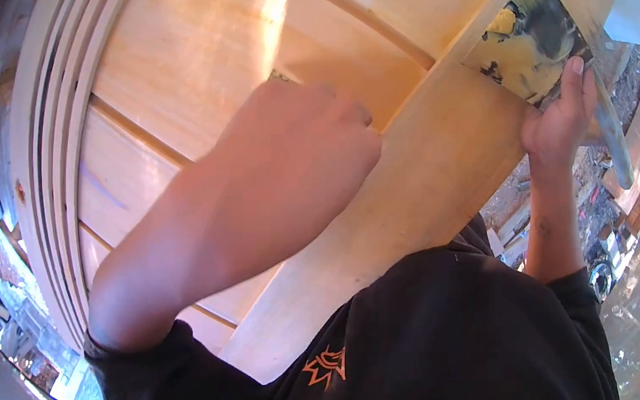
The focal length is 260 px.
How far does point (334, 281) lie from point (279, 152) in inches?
8.74

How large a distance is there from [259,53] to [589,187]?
2.385 metres

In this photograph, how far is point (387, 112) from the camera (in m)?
0.224

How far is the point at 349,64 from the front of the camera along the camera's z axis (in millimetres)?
212

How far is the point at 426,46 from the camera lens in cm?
19.4

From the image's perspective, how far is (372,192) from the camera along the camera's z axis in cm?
24.4

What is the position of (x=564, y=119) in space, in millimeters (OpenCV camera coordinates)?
(193, -69, 134)

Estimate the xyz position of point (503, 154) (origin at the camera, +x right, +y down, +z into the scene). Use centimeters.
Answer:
(18.5, -4.9, 21.7)

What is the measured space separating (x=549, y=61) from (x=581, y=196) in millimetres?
2140

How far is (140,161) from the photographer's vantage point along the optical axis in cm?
25.3

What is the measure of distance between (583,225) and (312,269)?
2.459 m

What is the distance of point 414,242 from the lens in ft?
0.874

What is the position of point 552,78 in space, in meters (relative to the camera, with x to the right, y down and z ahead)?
(0.198, -0.111, 0.142)

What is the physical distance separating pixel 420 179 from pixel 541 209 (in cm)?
13.9

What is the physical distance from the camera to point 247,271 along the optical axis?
4.19 inches

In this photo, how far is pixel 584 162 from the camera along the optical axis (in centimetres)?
117.8

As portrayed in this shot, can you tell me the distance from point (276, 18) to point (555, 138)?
0.260 meters

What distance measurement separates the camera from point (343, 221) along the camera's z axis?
26.1cm
